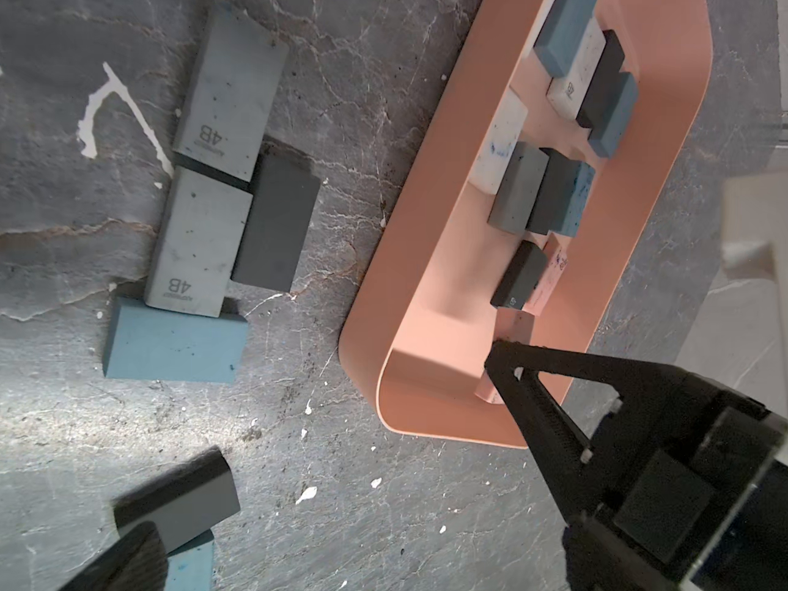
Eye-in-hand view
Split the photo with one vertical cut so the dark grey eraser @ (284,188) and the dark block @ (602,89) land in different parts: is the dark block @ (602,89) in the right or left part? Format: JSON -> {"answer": "right"}
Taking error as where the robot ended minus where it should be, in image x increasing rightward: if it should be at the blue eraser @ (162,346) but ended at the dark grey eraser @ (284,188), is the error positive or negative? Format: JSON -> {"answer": "positive"}
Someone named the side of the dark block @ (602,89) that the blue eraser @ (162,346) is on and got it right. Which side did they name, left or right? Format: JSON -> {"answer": "left"}
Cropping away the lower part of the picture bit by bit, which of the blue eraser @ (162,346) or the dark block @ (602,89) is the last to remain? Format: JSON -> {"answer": "the dark block"}
